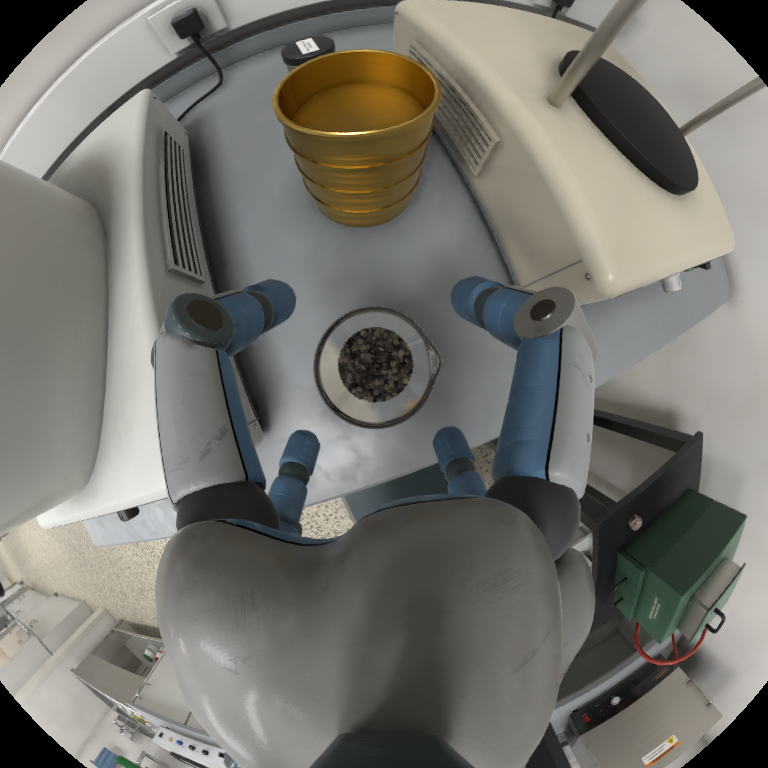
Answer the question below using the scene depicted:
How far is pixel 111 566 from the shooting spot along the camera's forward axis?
4.046ft

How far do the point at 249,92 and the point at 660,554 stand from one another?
1.033 m

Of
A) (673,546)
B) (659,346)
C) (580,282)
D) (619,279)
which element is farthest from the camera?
(673,546)

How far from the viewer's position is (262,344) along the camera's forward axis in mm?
255

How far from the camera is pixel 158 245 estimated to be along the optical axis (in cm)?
15.0

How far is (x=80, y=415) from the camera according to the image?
114 millimetres

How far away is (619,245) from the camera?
126mm

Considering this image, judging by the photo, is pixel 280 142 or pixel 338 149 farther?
pixel 280 142

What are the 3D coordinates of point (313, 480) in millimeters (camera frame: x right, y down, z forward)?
(-68, 93, 267)

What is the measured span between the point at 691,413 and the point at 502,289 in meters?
0.877

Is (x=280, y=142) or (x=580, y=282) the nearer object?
(x=580, y=282)

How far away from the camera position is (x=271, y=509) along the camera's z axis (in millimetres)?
52

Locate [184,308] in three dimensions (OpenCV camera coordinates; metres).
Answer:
(-0.053, -0.020, 0.064)

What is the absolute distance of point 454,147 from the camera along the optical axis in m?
0.211

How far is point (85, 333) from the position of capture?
112 millimetres

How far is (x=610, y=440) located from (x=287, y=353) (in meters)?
1.188

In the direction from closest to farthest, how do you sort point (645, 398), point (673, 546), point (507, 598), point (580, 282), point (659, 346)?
point (507, 598) < point (580, 282) < point (659, 346) < point (673, 546) < point (645, 398)

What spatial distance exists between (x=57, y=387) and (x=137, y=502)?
0.099m

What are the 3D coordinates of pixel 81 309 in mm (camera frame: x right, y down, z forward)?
(-186, -46, 106)

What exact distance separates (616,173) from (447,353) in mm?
213

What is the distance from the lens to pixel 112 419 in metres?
0.138

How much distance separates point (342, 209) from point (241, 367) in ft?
0.558
